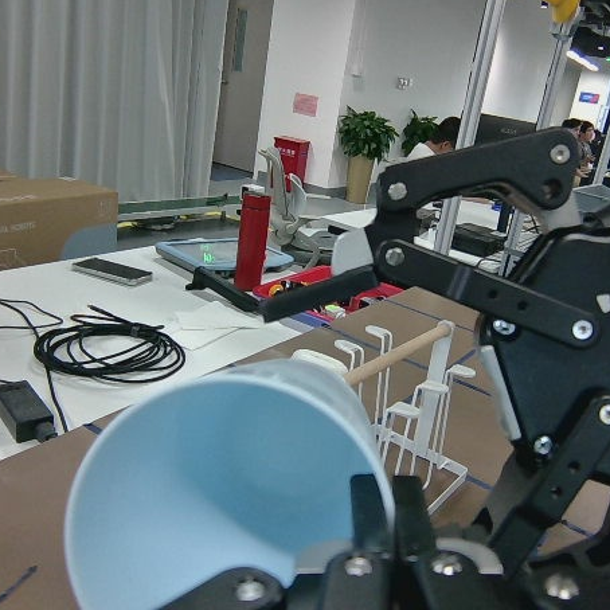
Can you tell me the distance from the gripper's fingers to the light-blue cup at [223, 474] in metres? 0.067 meters
